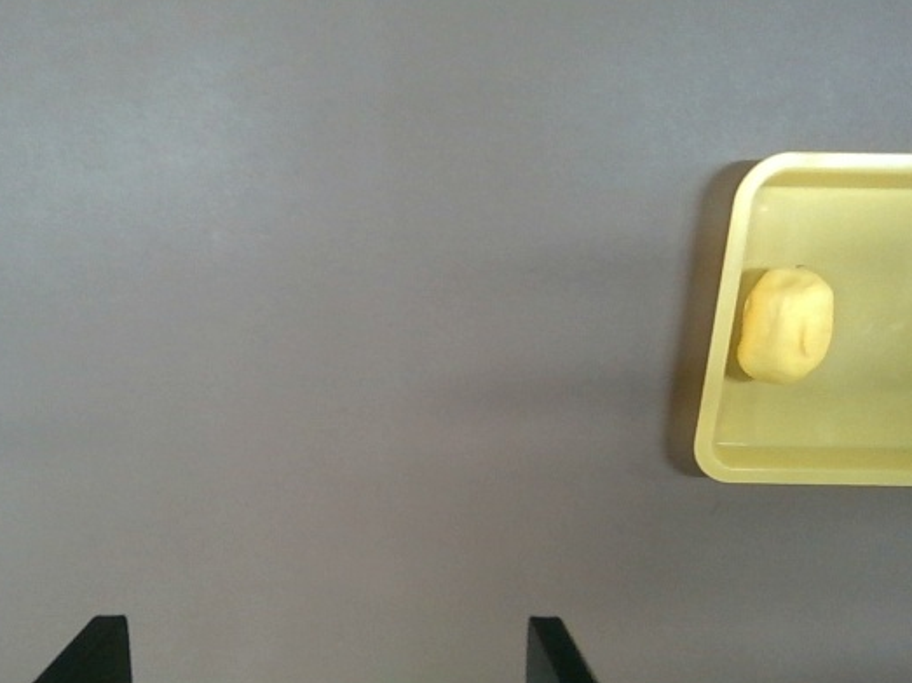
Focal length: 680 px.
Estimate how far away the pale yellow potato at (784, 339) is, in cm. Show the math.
Physical size: about 8.6 cm
Endpoints: (778, 381), (795, 269)
Size in the image = sqrt((795 - 778)^2 + (381 - 269)^2) = 113 px
Depth = focal length * physical size / size in the image = 680 * 8.6 / 113 = 51.8 cm
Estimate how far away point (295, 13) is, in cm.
49.5
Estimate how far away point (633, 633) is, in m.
0.629
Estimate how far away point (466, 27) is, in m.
0.492
